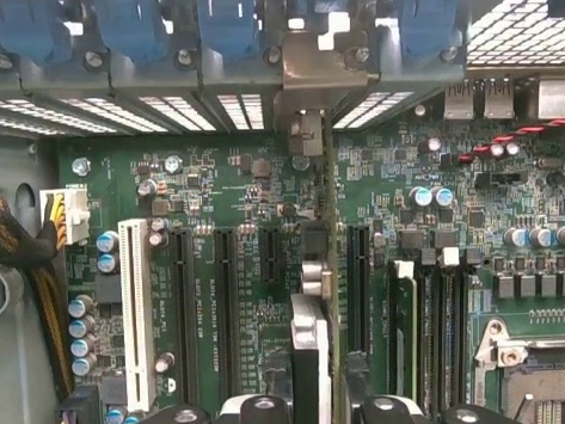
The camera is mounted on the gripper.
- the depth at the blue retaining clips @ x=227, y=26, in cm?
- The depth of the blue retaining clips @ x=227, y=26 is 10 centimetres.
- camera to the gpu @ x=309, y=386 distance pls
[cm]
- Measured from the camera, the gpu @ x=309, y=386 is 14 centimetres away.
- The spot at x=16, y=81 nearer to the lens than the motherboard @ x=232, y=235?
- Yes
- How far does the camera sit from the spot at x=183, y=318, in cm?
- Along the camera's viewing axis, the spot at x=183, y=318 is 22 centimetres out.
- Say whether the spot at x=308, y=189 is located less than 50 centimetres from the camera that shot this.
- Yes
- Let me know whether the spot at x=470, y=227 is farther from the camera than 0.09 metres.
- Yes
